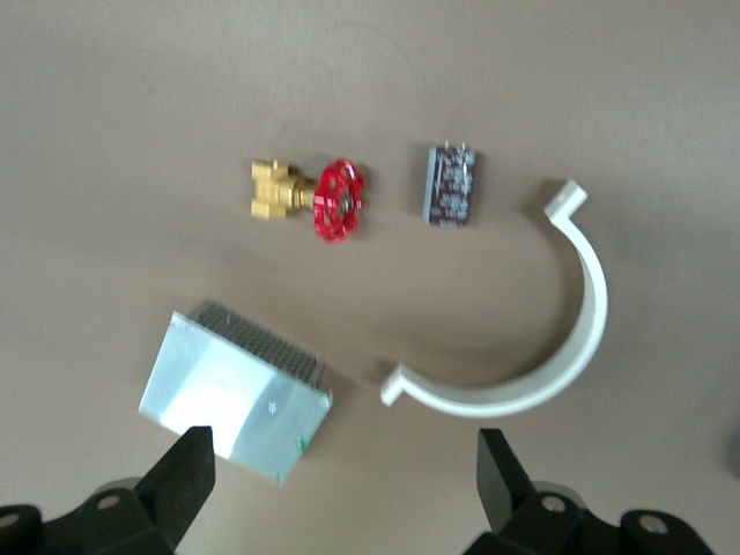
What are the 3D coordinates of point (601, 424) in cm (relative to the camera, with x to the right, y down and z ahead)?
(17.5, 11.0, 34.2)

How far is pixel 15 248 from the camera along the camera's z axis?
35.9 cm

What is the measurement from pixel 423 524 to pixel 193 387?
0.237 meters

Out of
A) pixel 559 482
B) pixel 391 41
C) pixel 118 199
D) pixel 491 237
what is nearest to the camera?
pixel 391 41

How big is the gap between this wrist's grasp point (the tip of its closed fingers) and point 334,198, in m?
0.151

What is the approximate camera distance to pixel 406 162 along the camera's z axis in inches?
11.61

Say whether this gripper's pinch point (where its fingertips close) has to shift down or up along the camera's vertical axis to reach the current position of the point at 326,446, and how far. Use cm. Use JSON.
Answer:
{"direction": "down", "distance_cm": 8.0}

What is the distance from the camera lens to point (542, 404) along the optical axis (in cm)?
34.3

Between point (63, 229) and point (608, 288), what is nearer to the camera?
point (608, 288)

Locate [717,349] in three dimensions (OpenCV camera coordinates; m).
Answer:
(0.240, 0.047, 0.309)

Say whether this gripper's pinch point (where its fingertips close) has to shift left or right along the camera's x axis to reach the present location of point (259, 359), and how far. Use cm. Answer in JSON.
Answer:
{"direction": "left", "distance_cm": 7.2}

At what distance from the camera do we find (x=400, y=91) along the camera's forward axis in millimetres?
280

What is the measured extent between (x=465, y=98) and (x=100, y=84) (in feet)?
0.810

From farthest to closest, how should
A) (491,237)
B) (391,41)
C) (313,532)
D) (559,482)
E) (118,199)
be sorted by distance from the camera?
(313,532) > (559,482) > (118,199) > (491,237) > (391,41)

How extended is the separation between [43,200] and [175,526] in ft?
1.057

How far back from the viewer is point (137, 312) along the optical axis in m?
0.365

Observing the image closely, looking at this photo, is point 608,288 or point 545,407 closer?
point 608,288

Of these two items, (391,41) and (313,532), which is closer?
(391,41)

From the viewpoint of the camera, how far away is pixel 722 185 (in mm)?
273

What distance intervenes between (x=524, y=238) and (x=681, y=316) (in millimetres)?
122

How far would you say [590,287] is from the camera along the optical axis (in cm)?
29.1

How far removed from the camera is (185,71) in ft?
0.963

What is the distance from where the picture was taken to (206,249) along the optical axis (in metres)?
0.337

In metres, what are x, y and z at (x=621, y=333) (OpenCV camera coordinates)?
(0.175, 0.036, 0.315)

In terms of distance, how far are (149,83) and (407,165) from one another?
0.598 feet

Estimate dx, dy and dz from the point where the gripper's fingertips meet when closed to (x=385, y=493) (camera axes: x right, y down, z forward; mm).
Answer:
(21, 124, 231)

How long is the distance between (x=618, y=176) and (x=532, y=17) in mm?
108
